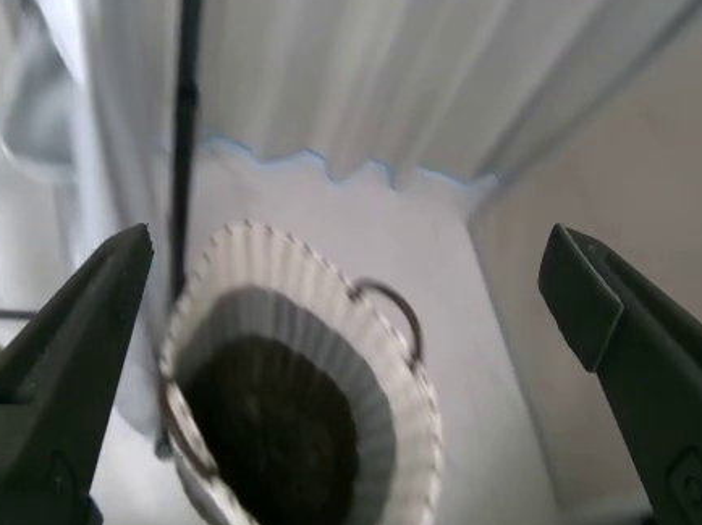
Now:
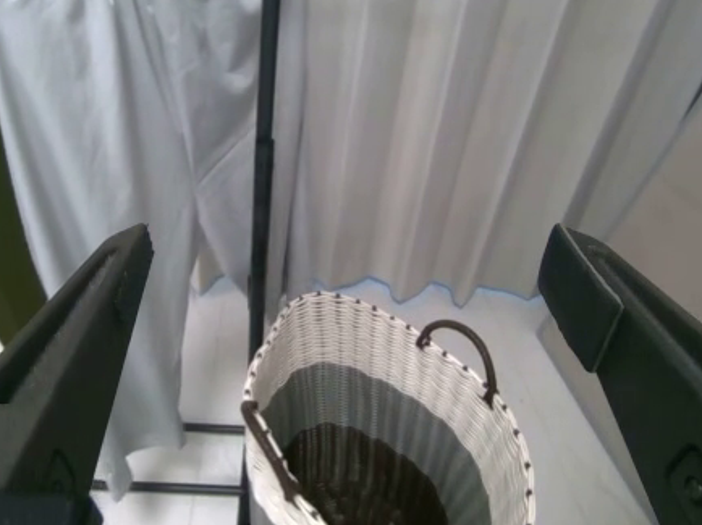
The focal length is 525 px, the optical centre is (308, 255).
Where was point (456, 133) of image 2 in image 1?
[424, 5]
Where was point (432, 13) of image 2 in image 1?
out of view
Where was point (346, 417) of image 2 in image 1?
[271, 330]
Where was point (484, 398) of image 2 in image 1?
[407, 362]
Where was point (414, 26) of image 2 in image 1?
out of view
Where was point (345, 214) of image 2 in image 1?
[286, 85]
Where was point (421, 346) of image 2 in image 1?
[351, 296]
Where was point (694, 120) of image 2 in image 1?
[683, 39]
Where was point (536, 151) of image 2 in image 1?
[507, 33]
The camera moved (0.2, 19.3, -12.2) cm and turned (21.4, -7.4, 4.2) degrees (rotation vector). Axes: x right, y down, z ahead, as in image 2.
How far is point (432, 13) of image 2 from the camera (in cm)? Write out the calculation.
Match in image 1: out of view, so can't triangulate
Depth ~ 116.8 cm
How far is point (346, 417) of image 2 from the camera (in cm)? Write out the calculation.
Match in image 1: (271, 330)
Lens distortion: small
With the camera's turn undone = (271, 330) rotated by (-21.4, 7.4, -4.2) degrees = (354, 553)
Shift in y = 553 - 417 = 136 px
Pixels from centre = 553 - 255 = 298 px
Depth = (focal length * move down - pixels from centre * move ahead) / shift = (525 * 19.3 - 298 * (-12.2)) / 136 = (10132.5 - (-3635.6)) / 136 = 13768.1 / 136 = 101.2 cm
